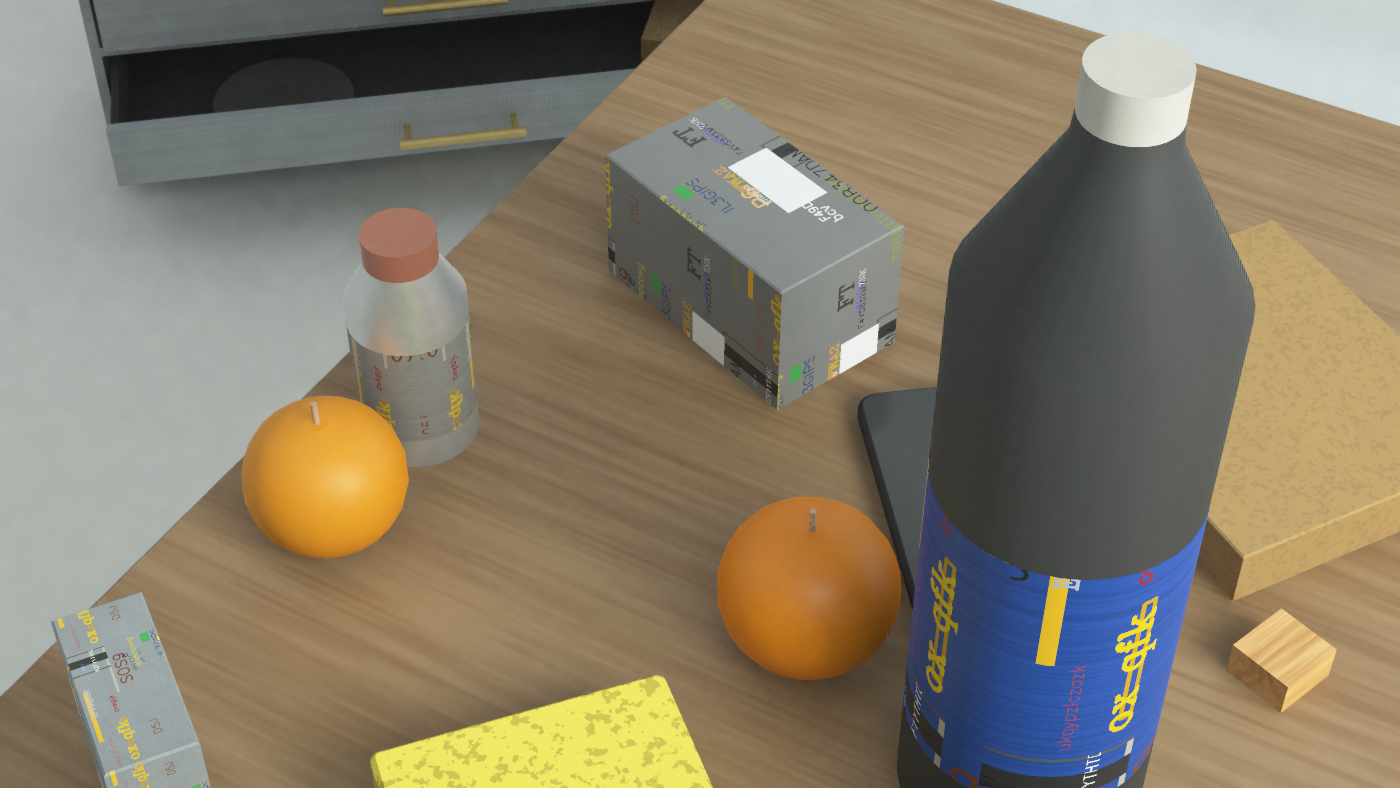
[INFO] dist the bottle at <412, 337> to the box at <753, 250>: 14.6cm
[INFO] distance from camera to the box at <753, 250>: 90.8cm
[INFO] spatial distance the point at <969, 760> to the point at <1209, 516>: 17.7cm
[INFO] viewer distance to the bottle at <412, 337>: 86.2cm
